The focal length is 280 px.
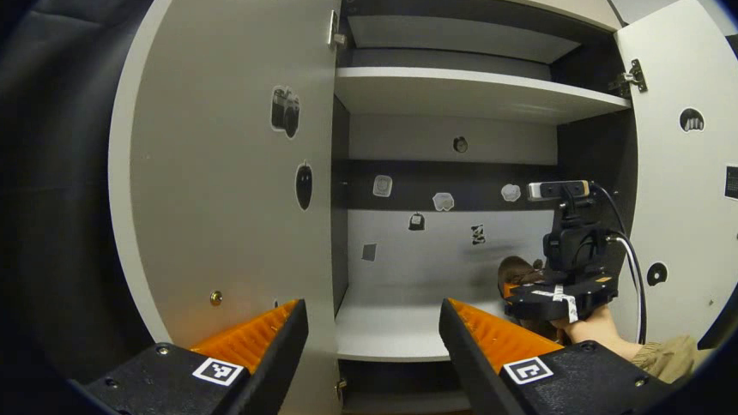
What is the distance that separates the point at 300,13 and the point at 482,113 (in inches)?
16.55

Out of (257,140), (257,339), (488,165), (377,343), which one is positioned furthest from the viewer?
(488,165)

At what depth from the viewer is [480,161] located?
1.775 feet

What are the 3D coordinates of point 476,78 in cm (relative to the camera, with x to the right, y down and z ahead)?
(13.6, -18.2, 29.0)

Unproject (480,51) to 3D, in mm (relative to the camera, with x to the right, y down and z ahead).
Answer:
(249, -385, 477)

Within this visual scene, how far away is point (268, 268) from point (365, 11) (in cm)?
42.0

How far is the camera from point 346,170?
1.729 ft

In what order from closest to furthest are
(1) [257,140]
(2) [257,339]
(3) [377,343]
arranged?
1. (2) [257,339]
2. (1) [257,140]
3. (3) [377,343]

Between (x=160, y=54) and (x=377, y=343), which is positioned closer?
(x=160, y=54)

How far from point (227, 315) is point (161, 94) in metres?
0.111

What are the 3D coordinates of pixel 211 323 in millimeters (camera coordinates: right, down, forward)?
(-69, 60, 97)

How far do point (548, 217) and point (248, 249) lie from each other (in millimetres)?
632

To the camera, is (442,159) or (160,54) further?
(442,159)

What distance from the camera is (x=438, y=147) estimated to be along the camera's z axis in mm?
545

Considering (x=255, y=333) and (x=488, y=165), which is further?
(x=488, y=165)

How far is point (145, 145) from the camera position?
0.063 metres

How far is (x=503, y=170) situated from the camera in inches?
21.17

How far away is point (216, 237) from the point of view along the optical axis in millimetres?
108

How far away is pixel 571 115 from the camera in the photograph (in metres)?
0.392

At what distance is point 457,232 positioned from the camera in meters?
0.573

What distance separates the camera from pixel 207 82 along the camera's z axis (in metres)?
0.088

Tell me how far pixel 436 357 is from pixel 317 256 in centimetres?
27.1

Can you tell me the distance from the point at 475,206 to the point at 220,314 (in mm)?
545
